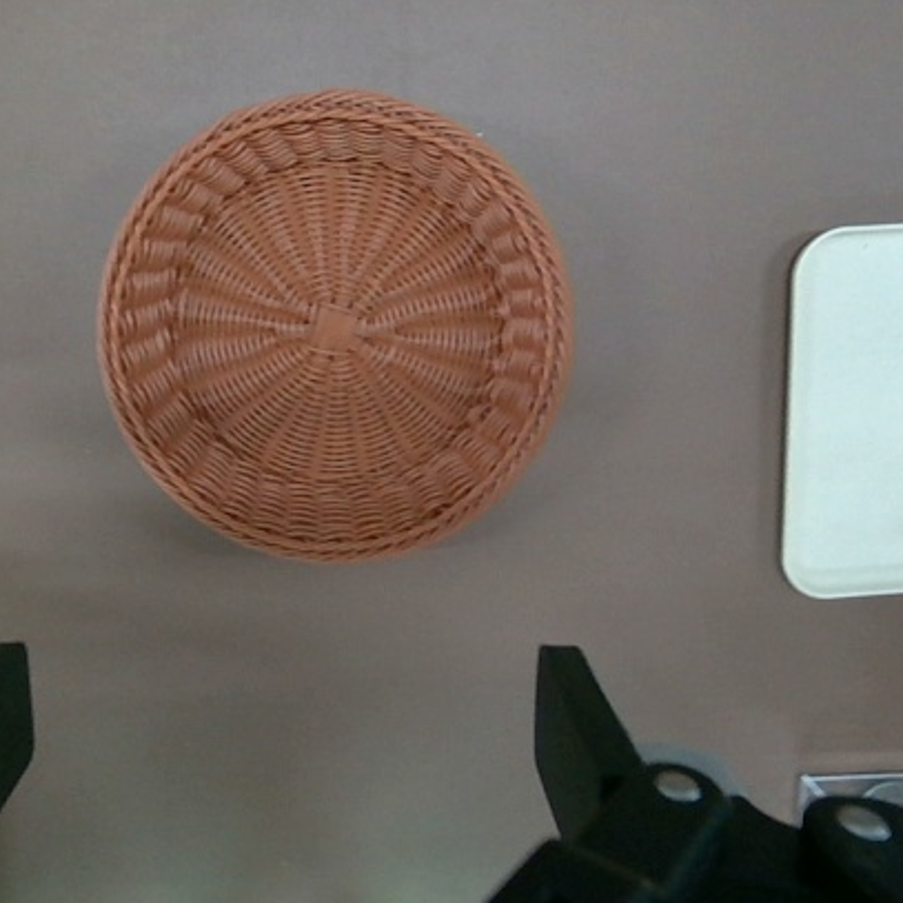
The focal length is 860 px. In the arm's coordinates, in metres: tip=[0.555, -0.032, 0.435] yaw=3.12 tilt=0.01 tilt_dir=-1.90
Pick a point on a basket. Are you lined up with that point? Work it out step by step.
Basket: at (336, 325)
Going straight down, the gripper lands at: (330, 365)
Gap right in the picture ≈ 0.004 m
Gap up in the picture ≈ 0.027 m
Picture right, in the arm's axes = (cos(yaw), sin(yaw)) = (cos(3.12), sin(3.12)) = (-1.000, 0.022)
Picture up, in the arm's axes = (-sin(yaw), cos(yaw)) = (-0.022, -1.000)
Move = gap right * picture right + gap up * picture up = 0.004 * (-1.000, 0.022) + 0.027 * (-0.022, -1.000) = (-0.005, -0.027) m
Target = tip + move = (0.555, -0.032) + (-0.005, -0.027) = (0.550, -0.059) m
Distance to move = sqrt((-0.005)^2 + (-0.027)^2) = 0.027 m
Lined up (within 0.02 m)? 0.027 >= 0.02, so no
